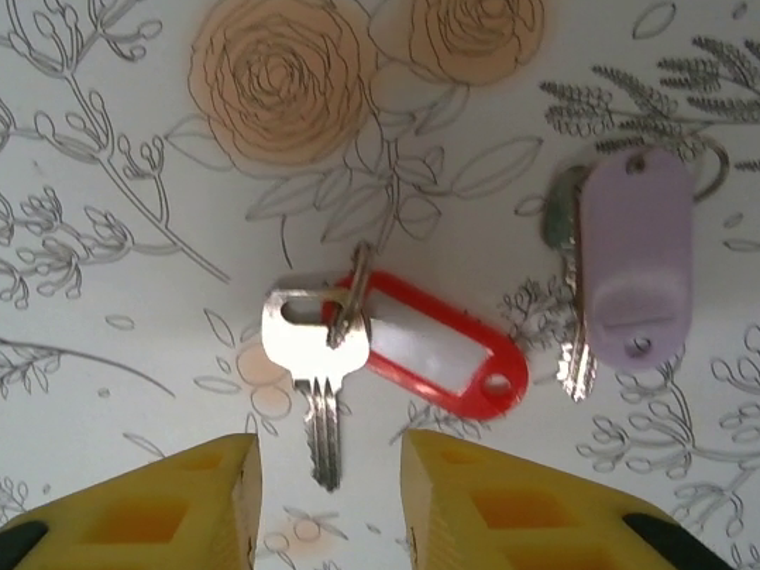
(1) Using only one horizontal arrow key, which one, right or left, walks a crosshair from the red tag at pixel column 440, row 354 onto the lilac tag at pixel column 635, row 268?
Solution: right
(2) If the arm slides the silver key at pixel column 317, row 367 to the right in the image, does that move it away from or toward the lilac tag at pixel column 635, row 268?
Solution: toward
(3) If a line-scan sensor read this frame column by column starting from the left edge, which would it capture first, the red tag at pixel column 440, row 354 or the silver key at pixel column 317, row 367?
Solution: the silver key
(4) Moving your eyes upward from the bottom of the picture, which do you hit first: the red tag at pixel column 440, row 354 or the lilac tag at pixel column 635, row 268?
Solution: the red tag
